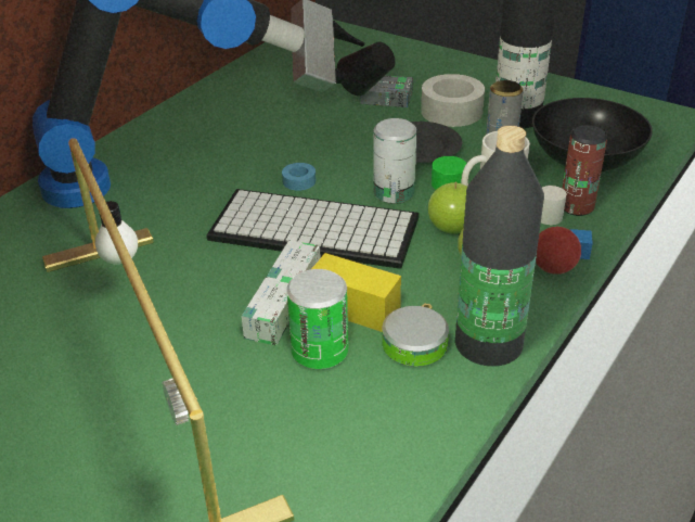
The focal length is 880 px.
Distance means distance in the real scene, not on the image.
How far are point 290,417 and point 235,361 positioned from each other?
121 millimetres

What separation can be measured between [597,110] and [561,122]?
67 mm

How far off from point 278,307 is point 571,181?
50.3cm

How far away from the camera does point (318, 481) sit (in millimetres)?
981

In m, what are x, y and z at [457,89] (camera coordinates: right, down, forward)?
(0.205, -0.321, 1.657)

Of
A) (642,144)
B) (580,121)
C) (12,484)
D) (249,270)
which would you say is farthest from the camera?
(580,121)

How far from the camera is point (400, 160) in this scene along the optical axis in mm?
1354

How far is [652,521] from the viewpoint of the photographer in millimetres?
916

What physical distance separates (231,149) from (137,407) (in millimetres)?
612

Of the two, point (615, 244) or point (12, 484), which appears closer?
point (12, 484)

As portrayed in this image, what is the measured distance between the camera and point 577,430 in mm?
358

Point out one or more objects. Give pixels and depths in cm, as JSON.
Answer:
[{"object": "box", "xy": [389, 92], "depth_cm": 164.8}, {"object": "cylinder", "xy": [553, 205], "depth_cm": 133.3}, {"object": "can", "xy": [395, 161], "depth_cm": 135.5}, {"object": "gear", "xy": [175, 402], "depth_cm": 86.1}]

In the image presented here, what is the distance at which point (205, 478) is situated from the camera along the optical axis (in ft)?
2.80

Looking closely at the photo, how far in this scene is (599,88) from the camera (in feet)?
5.60

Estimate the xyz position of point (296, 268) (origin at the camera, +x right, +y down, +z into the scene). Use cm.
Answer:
(-7.0, 1.0, 121.5)

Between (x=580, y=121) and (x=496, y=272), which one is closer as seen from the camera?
(x=496, y=272)

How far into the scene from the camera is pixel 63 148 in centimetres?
135.6

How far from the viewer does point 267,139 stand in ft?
5.17
